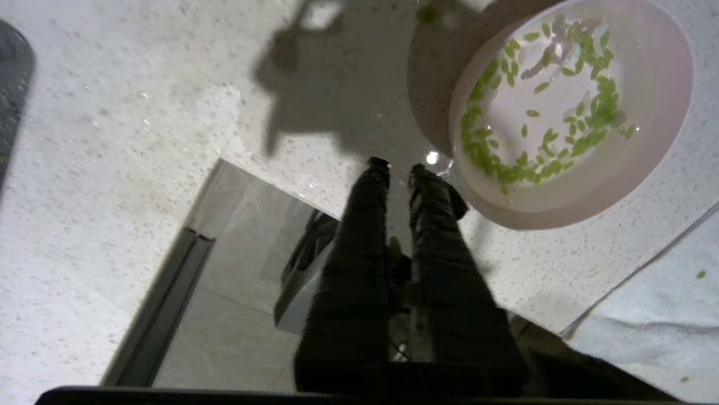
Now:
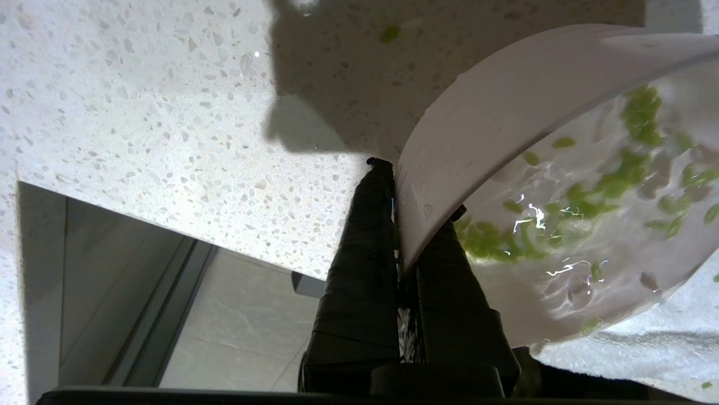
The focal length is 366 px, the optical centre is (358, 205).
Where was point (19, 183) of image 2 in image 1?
[218, 159]
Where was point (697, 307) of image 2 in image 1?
[684, 301]
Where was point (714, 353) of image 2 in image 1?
[696, 340]
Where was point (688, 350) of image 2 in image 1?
[678, 336]
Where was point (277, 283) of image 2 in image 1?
[249, 322]
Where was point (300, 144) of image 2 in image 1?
[442, 148]
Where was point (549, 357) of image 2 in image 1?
[577, 342]
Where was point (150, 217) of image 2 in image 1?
[308, 197]
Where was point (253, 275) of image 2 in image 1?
[226, 312]
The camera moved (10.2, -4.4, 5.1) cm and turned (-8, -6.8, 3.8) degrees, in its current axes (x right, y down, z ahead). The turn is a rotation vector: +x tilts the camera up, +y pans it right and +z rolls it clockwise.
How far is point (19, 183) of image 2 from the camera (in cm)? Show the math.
Same point in image 1: (218, 159)
Lens distortion: small
Corrected for the turn = (218, 159) rotated by (8, 6.8, -3.8) degrees = (259, 117)
Parallax in x = 259 - 19 = 240 px
Pixels from centre = 259 - 358 = -99 px
Depth = (focal length * move right - pixels from centre * move ahead) / parallax = (366 * 10.2 - (-99) * 5.1) / 240 = (3733.2 - (-504.9)) / 240 = 4238.1 / 240 = 17.7 cm
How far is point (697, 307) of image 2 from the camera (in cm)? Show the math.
Same point in image 1: (684, 301)
Lens distortion: small
Corrected for the turn = (684, 301) rotated by (8, 6.8, -3.8) degrees = (767, 231)
Parallax in y = 231 - 307 = -76 px
Pixels from centre = 231 - 205 = 26 px
Depth = (focal length * move down - pixels from centre * move ahead) / parallax = (366 * (-4.4) - 26 * 5.1) / (-76) = (-1610.4 - 132.6) / (-76) = -1743 / (-76) = 22.9 cm
